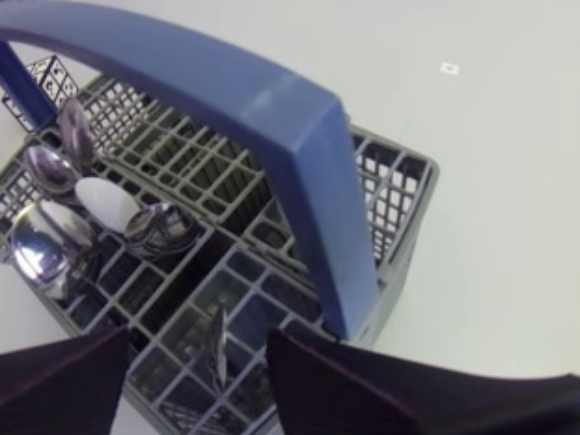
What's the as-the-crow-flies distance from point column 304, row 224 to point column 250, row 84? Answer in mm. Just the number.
30

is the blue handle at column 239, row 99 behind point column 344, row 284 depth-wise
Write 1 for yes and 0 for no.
0

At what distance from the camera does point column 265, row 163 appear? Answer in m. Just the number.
0.077

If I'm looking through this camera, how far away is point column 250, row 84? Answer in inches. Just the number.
3.0

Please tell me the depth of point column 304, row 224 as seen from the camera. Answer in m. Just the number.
0.088

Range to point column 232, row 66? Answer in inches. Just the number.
3.1

